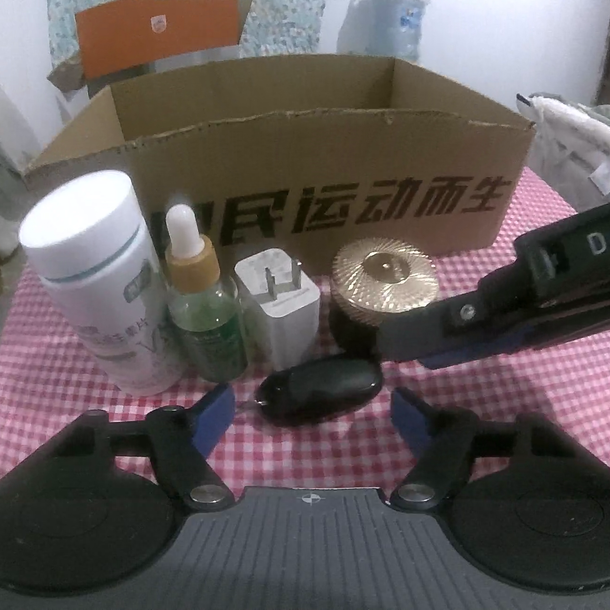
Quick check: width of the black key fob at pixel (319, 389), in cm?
3.0 centimetres.

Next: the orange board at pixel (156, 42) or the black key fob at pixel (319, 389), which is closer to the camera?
The black key fob.

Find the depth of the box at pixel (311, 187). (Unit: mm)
175 millimetres.

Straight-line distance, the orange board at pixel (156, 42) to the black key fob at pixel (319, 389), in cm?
96.0 centimetres.

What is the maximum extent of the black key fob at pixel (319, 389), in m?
0.063 metres.

